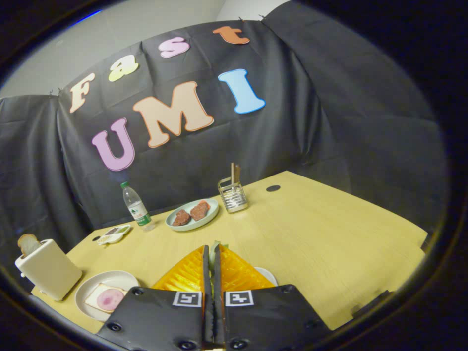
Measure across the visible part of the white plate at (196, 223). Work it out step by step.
Physical size ~ 22.1 cm
Edges: (166, 224), (218, 206)
Apparent size = sqrt((218 - 166)**2 + (224 - 206)**2) = 55 px
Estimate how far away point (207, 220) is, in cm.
53.8
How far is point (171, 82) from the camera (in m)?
0.73
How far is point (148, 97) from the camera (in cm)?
75.5
